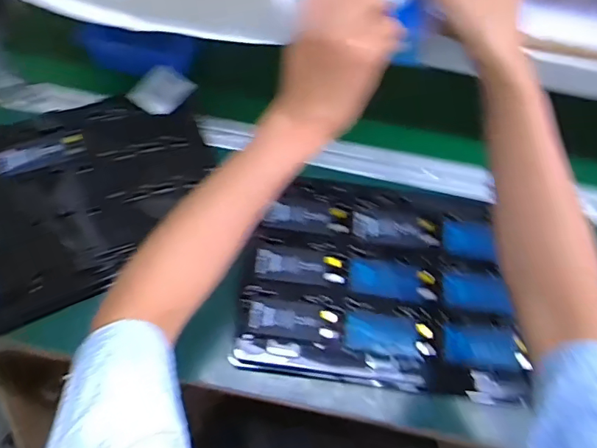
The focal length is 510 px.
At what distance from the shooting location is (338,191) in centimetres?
62.6

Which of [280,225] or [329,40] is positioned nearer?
[329,40]

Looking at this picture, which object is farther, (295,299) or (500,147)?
(295,299)

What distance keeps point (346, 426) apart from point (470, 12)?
17.31 inches

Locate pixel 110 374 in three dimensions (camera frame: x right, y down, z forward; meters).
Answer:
(-0.130, 0.104, 0.345)

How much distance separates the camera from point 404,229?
612 millimetres

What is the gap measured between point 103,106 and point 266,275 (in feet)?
1.03

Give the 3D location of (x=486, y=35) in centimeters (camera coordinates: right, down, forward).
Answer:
(15.3, -15.3, 42.6)

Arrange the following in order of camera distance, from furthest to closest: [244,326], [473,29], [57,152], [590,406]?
1. [57,152]
2. [244,326]
3. [473,29]
4. [590,406]

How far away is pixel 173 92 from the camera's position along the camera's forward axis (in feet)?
2.08

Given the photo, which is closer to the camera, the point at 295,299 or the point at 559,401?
the point at 559,401

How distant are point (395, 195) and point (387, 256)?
8.1cm

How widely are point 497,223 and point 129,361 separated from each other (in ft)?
1.09

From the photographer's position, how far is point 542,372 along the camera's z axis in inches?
15.99

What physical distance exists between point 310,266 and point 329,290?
0.04 metres

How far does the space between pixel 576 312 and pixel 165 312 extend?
0.33 meters

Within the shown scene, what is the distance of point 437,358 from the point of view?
567 mm

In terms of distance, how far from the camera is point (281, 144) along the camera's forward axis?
41.1 centimetres

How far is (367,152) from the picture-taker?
0.69m

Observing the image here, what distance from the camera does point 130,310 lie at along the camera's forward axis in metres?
0.39

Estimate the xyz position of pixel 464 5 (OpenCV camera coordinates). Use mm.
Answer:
(135, -178, 427)

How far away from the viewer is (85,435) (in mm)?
310

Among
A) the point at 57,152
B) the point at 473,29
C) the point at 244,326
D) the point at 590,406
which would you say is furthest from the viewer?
the point at 57,152
